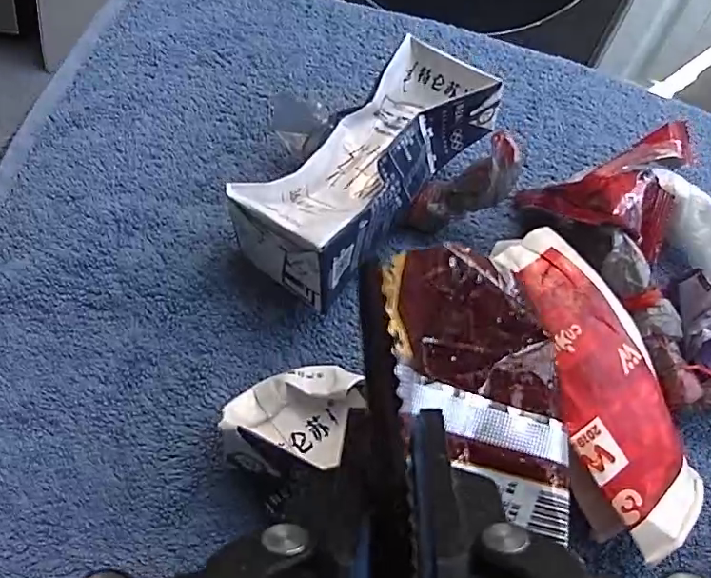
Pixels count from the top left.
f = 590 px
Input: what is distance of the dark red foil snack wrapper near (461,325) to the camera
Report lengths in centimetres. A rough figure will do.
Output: about 14 centimetres
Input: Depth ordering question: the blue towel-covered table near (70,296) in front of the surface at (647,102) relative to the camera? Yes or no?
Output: yes
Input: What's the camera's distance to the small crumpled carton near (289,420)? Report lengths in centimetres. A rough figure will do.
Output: about 18 centimetres
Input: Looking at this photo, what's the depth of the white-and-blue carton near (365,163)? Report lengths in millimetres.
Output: about 227 millimetres
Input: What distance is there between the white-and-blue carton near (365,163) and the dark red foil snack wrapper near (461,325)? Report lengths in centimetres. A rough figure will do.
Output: about 11 centimetres
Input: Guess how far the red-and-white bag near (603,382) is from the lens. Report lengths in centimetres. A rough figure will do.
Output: about 19 centimetres
